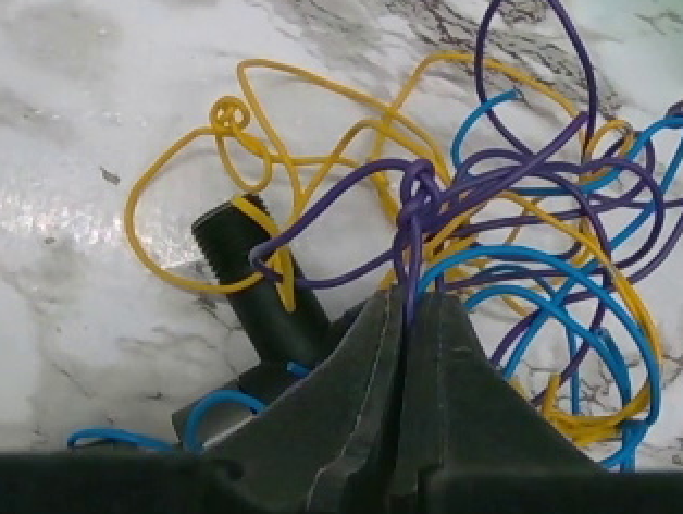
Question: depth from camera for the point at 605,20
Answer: 25.7 centimeters.

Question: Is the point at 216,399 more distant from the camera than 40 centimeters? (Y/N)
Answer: N.

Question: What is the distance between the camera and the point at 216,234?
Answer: 21.9 centimeters.

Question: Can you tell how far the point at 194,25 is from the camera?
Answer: 24.0 centimeters.

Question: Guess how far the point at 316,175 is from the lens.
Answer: 24.1 centimeters.

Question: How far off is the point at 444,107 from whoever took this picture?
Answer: 24.8 centimeters.

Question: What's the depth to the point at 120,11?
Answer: 23.8 centimeters.

